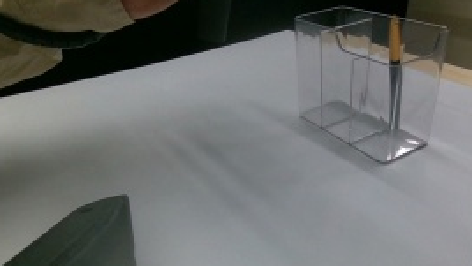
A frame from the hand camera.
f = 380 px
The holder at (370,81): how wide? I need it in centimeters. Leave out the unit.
12.9

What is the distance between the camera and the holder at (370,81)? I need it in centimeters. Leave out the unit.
29.7

